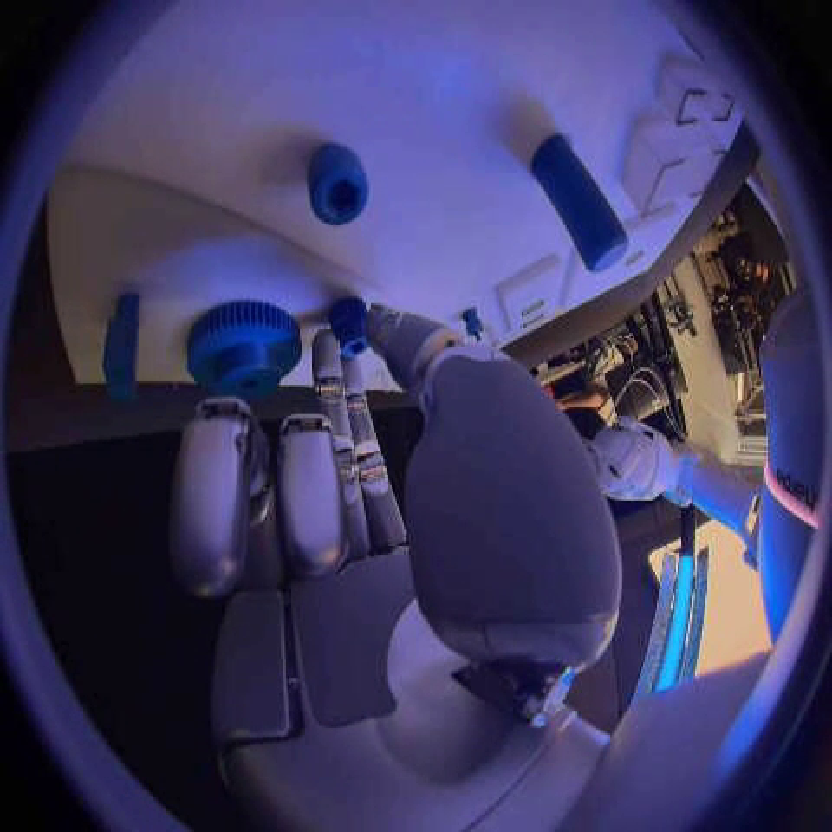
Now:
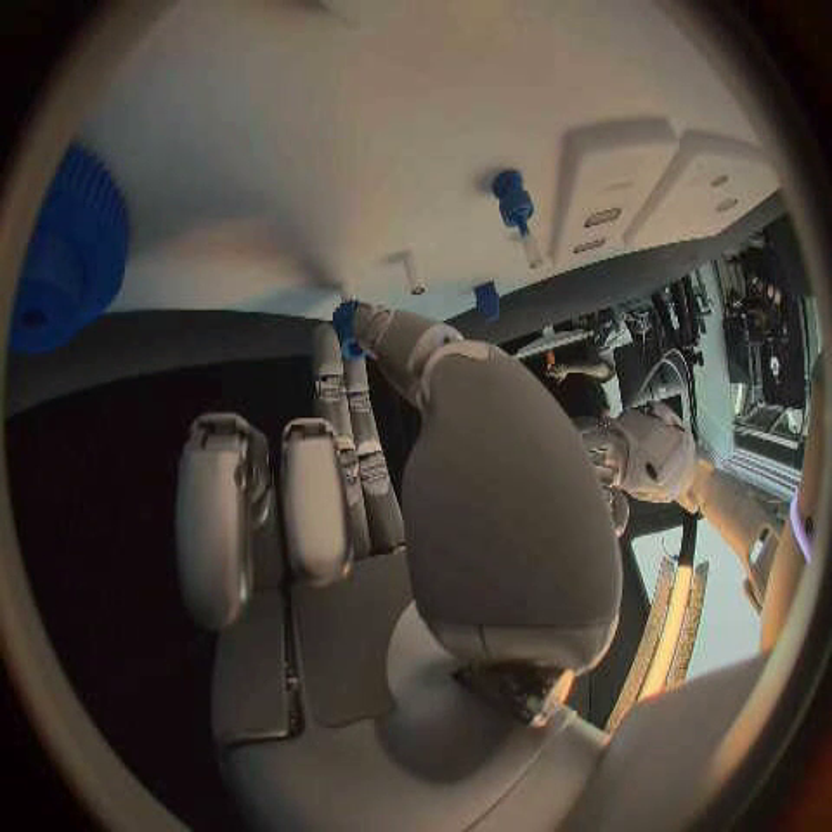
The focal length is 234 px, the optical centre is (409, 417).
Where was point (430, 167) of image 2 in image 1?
[428, 318]
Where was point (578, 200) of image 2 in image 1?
[512, 307]
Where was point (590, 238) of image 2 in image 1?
[531, 317]
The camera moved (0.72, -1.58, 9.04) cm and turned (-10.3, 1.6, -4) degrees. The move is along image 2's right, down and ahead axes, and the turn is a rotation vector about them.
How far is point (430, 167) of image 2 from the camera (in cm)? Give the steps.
In image 1: (428, 318)
Lens distortion: too large to triangulate
Depth ~ 6.5 cm
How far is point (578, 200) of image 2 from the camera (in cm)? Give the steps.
In image 1: (512, 307)
Lens distortion: too large to triangulate
Depth ~ 7.7 cm
